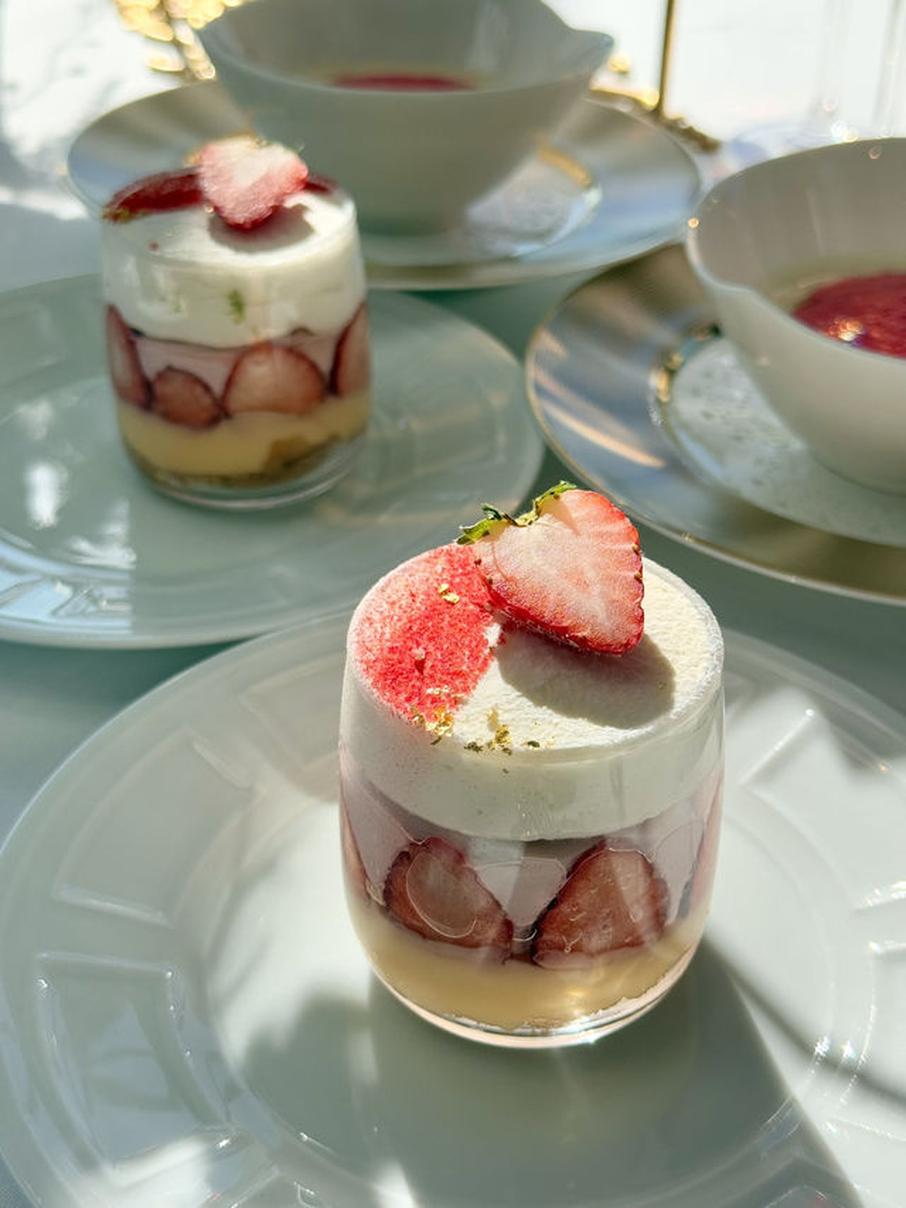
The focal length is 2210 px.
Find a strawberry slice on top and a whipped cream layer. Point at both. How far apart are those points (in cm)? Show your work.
Strawberry slice on top: pixel (565, 570), depth ≈ 42.6 cm
Whipped cream layer: pixel (528, 707), depth ≈ 41.5 cm
Gap in the image plane ≈ 2.7 cm
Depth gap = 42.6 - 41.5 = 1.1 cm
Distance = sqrt(gap in the image plane^2 + depth gap^2) = sqrt(2.7^2 + 1.1^2) = 2.9 cm
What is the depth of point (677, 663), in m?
0.427
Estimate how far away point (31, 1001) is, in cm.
43.9
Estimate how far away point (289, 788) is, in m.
0.503
